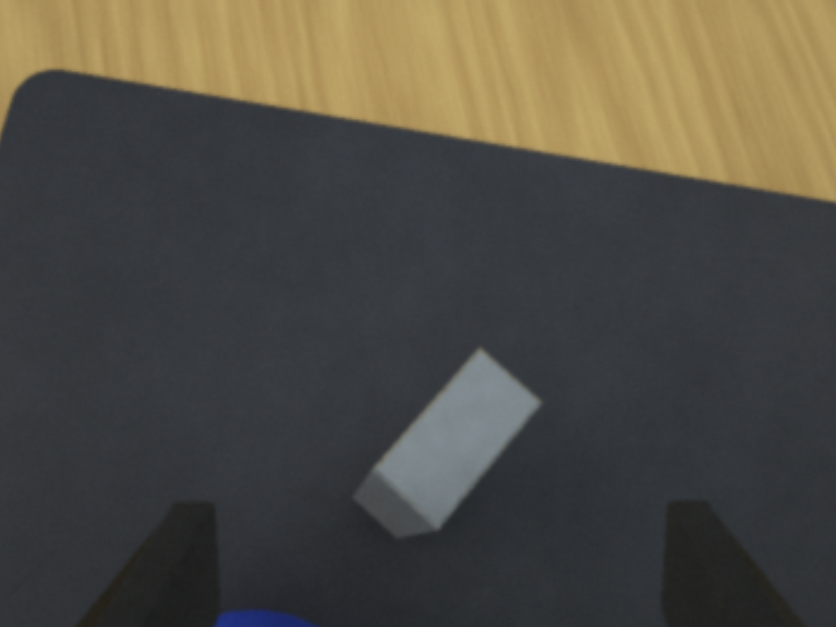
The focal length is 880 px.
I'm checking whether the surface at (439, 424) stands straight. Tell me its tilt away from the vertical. About 89 degrees
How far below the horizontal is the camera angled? About 74 degrees
